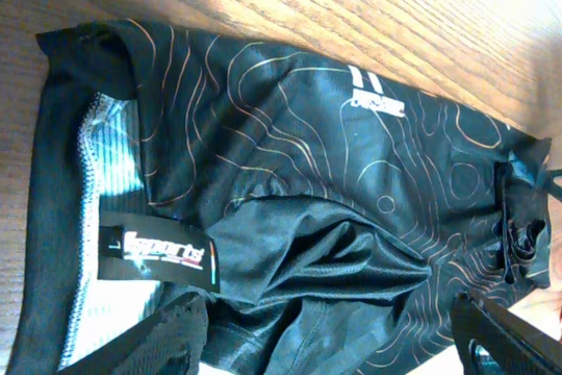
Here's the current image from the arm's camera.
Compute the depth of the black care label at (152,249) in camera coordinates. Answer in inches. 5.3 inches
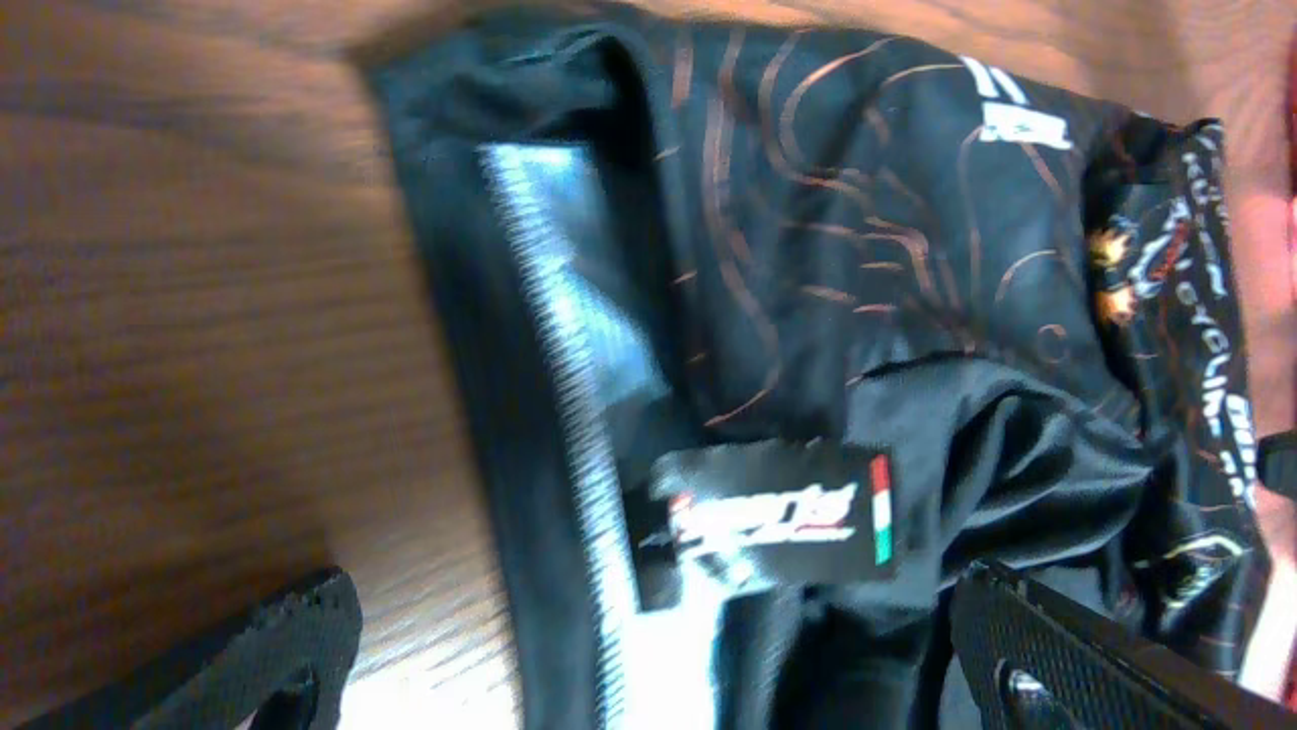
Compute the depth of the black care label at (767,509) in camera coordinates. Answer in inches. 4.9 inches
